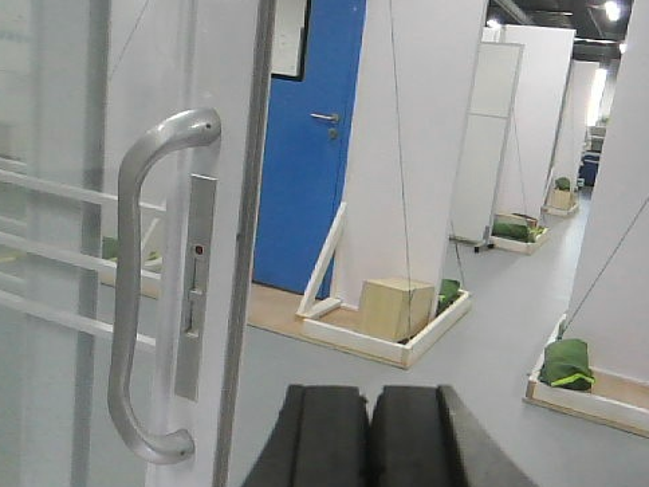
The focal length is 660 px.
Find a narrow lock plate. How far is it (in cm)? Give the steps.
Pixel: (199, 248)
Endpoints: (185, 398), (204, 176)
Size in pixels = √((204 − 185)² + (398 − 176)²) = 223 px
Actual size ≈ 21.3 cm
Distance = focal length × actual size ÷ size in pixels = 660 × 21.3 ÷ 223 = 63.0 cm
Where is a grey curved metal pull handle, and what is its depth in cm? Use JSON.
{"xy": [196, 128], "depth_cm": 55.6}
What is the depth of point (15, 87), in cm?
68.1
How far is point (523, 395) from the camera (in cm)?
276.8
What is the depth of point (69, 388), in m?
0.722
